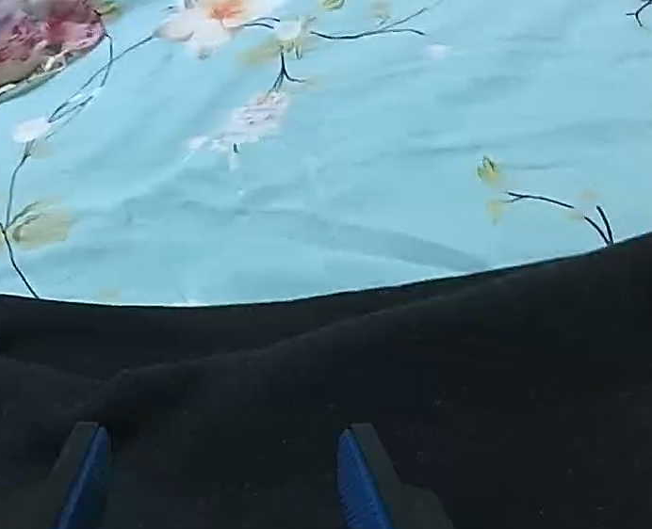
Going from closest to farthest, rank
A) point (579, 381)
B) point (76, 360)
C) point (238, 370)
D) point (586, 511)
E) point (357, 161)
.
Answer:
1. point (586, 511)
2. point (579, 381)
3. point (238, 370)
4. point (76, 360)
5. point (357, 161)

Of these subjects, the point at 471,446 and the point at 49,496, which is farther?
the point at 471,446

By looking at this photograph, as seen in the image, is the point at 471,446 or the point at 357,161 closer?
the point at 471,446

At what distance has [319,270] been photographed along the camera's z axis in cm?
22.4

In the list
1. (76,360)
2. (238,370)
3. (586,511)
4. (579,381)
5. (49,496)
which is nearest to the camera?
(49,496)

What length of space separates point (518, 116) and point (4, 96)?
1.309 feet

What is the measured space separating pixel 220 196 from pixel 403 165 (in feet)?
0.29

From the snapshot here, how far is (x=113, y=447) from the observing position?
0.18m

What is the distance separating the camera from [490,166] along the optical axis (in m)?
0.23

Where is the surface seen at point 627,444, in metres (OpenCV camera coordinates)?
(0.084, 0.047, 0.138)

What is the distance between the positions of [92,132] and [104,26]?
0.525ft

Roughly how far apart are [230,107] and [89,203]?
98mm

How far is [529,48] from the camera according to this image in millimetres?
273

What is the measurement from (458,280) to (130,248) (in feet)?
0.51

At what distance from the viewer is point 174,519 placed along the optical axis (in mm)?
154

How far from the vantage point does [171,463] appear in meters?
0.17

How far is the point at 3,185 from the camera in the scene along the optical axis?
335 mm

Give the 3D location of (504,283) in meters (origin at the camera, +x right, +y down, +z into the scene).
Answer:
(0.054, 0.005, 0.169)

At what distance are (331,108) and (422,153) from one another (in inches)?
2.61

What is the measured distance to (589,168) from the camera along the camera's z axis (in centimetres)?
21.6

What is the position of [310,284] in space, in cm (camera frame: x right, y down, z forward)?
(-0.6, 0.8, 22.0)

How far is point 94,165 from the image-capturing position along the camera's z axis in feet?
1.06

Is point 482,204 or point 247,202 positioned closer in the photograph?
point 482,204
